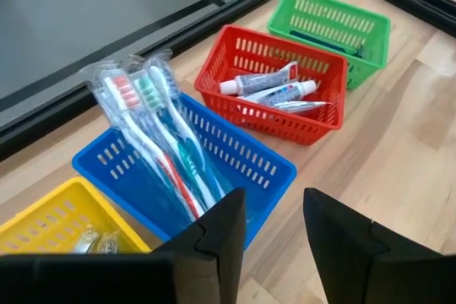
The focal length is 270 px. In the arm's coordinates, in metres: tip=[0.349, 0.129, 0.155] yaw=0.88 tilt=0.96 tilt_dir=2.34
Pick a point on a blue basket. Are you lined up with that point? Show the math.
Blue basket: at (233, 160)
Where the gripper would land if lowered straight down: (236, 278)
Offset right in the picture ≈ -0.010 m
Offset up in the picture ≈ 0.109 m
Picture right, in the arm's axes = (cos(yaw), sin(yaw)) = (cos(0.88), sin(0.88)) = (0.637, 0.771)
Picture up, in the arm's axes = (-sin(yaw), cos(yaw)) = (-0.771, 0.637)
Move = offset right × picture right + offset up × picture up = -0.010 × (0.637, 0.771) + 0.109 × (-0.771, 0.637) = (-0.090, 0.062) m
Goal = tip + move = (0.349, 0.129) + (-0.090, 0.062) = (0.259, 0.191) m
Distance to move = √((-0.090)² + 0.062²) = 0.109 m
Lined up (within 0.02 m)? 0.109 ≥ 0.02, so no
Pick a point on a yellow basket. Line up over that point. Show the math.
Yellow basket: at (38, 223)
Where the gripper would land if lowered straight down: (236, 278)
Offset right in the picture ≈ -0.156 m
Offset up in the picture ≈ 0.027 m
Picture right, in the arm's axes = (cos(yaw), sin(yaw)) = (cos(0.88), sin(0.88)) = (0.637, 0.771)
Picture up, in the arm's axes = (-sin(yaw), cos(yaw)) = (-0.771, 0.637)
Move = offset right × picture right + offset up × picture up = -0.156 × (0.637, 0.771) + 0.027 × (-0.771, 0.637) = (-0.120, -0.103) m
Goal = tip + move = (0.349, 0.129) + (-0.120, -0.103) = (0.229, 0.026) m
Distance to move = √((-0.120)² + (-0.103)²) = 0.158 m
Lined up before moving (within 0.02 m)? 0.158 ≥ 0.02, so no
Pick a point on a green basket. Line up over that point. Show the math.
Green basket: at (329, 29)
Where the gripper would land if lowered straight down: (236, 278)
Offset right in the picture ≈ 0.126 m
Offset up in the picture ≈ 0.343 m
Picture right, in the arm's axes = (cos(yaw), sin(yaw)) = (cos(0.88), sin(0.88)) = (0.637, 0.771)
Picture up, in the arm's axes = (-sin(yaw), cos(yaw)) = (-0.771, 0.637)
Move = offset right × picture right + offset up × picture up = 0.126 × (0.637, 0.771) + 0.343 × (-0.771, 0.637) = (-0.184, 0.316) m
Goal = tip + move = (0.349, 0.129) + (-0.184, 0.316) = (0.165, 0.445) m
Distance to move = √((-0.184)² + 0.316²) = 0.366 m
Lined up before moving (within 0.02 m)? 0.366 ≥ 0.02, so no
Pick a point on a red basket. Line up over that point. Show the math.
Red basket: at (233, 59)
Where the gripper would land if lowered straight down: (236, 278)
Offset right in the picture ≈ -0.015 m
Offset up in the picture ≈ 0.257 m
Picture right, in the arm's axes = (cos(yaw), sin(yaw)) = (cos(0.88), sin(0.88)) = (0.637, 0.771)
Picture up, in the arm's axes = (-sin(yaw), cos(yaw)) = (-0.771, 0.637)
Move = offset right × picture right + offset up × picture up = -0.015 × (0.637, 0.771) + 0.257 × (-0.771, 0.637) = (-0.208, 0.152) m
Goal = tip + move = (0.349, 0.129) + (-0.208, 0.152) = (0.141, 0.281) m
Distance to move = √((-0.208)² + 0.152²) = 0.258 m
Lined up before moving (within 0.02 m)? 0.258 ≥ 0.02, so no
